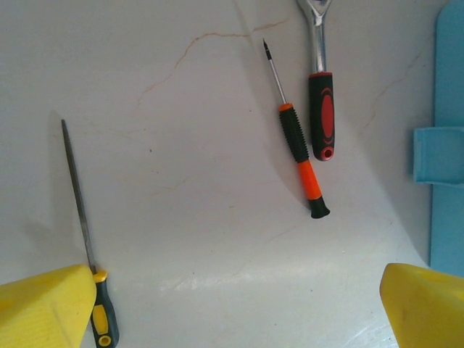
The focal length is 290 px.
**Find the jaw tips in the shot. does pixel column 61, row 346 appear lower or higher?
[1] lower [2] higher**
1

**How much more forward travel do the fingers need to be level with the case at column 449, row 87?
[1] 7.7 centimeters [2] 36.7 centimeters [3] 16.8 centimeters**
3

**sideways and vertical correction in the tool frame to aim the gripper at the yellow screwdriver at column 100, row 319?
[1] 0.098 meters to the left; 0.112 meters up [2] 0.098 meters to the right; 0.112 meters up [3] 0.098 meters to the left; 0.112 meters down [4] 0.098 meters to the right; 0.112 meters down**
3

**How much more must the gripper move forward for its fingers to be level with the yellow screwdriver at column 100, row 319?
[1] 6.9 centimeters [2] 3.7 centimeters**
1

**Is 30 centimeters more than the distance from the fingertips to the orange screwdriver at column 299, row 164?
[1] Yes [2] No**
1

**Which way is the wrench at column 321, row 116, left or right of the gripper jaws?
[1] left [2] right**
2

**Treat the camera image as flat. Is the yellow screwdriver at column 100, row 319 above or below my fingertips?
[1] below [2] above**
1

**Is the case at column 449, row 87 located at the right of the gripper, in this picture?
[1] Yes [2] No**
1

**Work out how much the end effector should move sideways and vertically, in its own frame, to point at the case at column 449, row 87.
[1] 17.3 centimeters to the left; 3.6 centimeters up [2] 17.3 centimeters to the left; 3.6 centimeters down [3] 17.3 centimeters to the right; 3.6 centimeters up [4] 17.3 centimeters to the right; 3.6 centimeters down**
3

